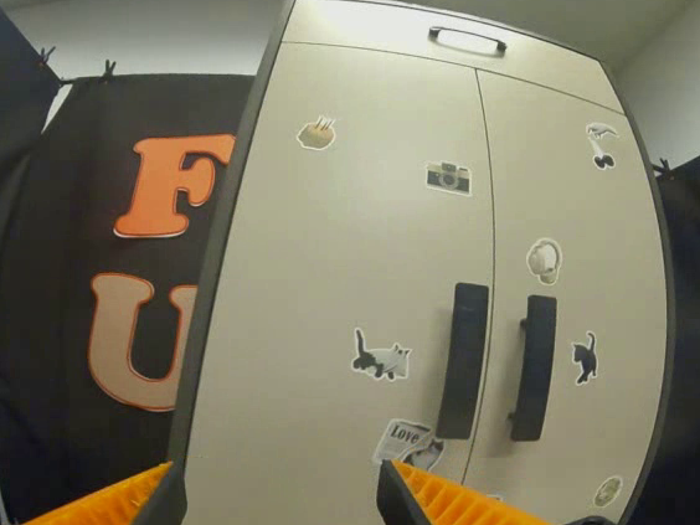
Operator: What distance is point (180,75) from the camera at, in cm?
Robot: 88.0cm
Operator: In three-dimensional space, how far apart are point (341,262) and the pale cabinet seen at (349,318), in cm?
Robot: 5.1cm
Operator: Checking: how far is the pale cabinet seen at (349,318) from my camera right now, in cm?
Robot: 30.3cm
